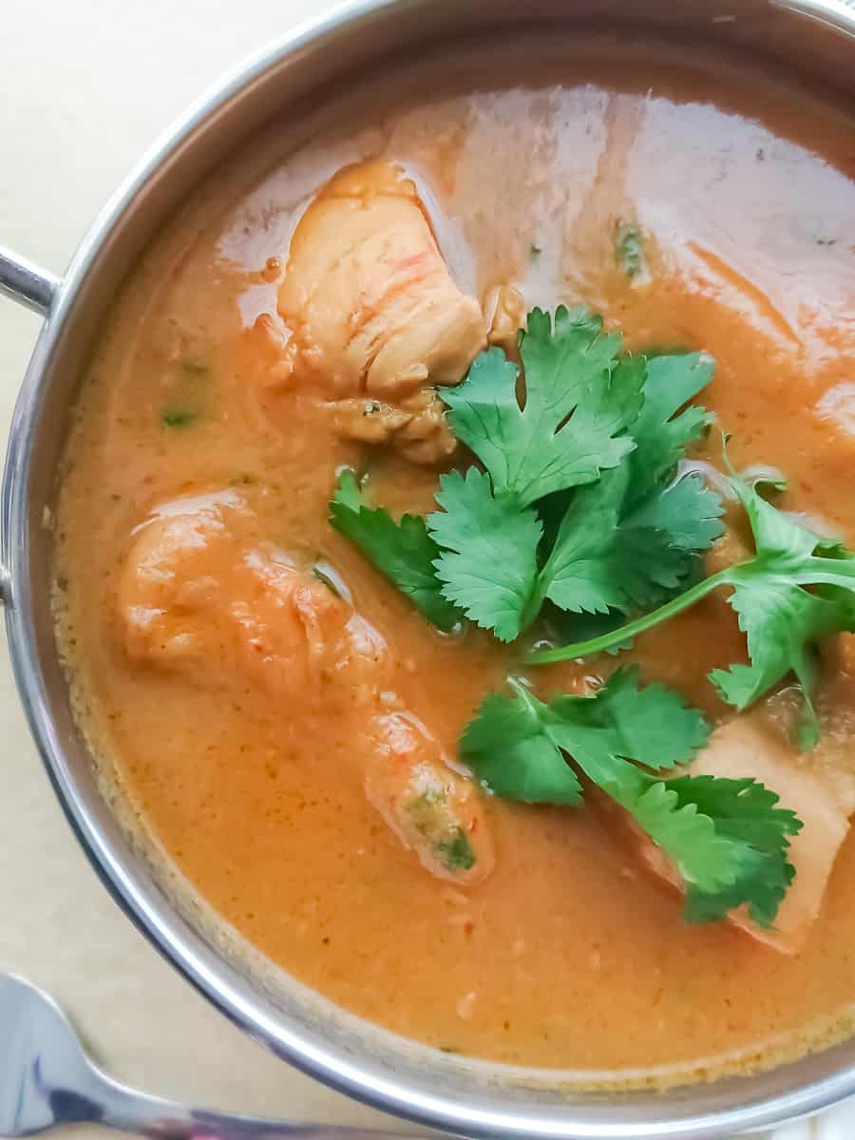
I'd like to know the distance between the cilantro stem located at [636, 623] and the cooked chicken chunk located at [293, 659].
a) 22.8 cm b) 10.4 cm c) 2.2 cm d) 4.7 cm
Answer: d)
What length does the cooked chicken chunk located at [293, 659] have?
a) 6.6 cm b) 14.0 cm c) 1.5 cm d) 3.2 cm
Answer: a)
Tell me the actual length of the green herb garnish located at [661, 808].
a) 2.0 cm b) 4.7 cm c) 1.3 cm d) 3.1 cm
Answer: b)
